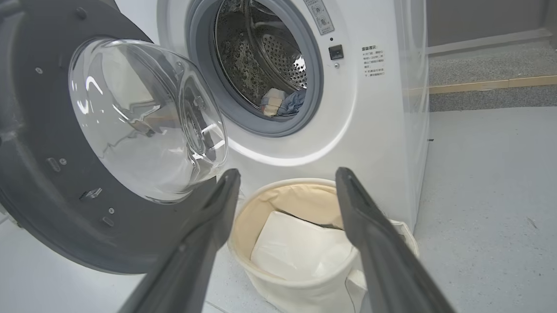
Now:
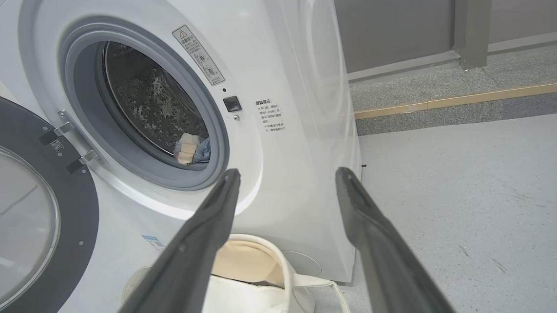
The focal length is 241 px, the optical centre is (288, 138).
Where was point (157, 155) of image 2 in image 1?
[246, 106]
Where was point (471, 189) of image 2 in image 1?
[548, 169]
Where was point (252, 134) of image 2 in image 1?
[348, 81]
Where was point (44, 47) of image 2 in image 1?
[177, 2]
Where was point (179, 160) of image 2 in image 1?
[265, 112]
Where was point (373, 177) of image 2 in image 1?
[438, 152]
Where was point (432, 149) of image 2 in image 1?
[508, 129]
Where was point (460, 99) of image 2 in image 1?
[547, 79]
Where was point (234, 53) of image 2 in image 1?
[351, 3]
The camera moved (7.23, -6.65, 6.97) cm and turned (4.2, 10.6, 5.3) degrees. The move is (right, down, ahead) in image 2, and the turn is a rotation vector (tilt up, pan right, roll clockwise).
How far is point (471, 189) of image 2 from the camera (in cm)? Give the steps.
Match in image 1: (548, 169)
Lens distortion: too large to triangulate
Depth by eye: about 65.2 cm
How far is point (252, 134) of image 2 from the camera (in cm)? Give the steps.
Match in image 1: (348, 81)
Lens distortion: small
Corrected for the turn = (348, 81) rotated by (-4.2, -10.6, -5.3) degrees = (297, 98)
Disparity in x = 297 - 252 = 45 px
Pixels from centre = 297 - 288 = 9 px
Depth = (focal length * move right - pixels from centre * move ahead) / disparity = (241 * 7.23 - 9 * 6.97) / 45 = (1742.43 - 62.73) / 45 = 1679.7 / 45 = 37.3 cm
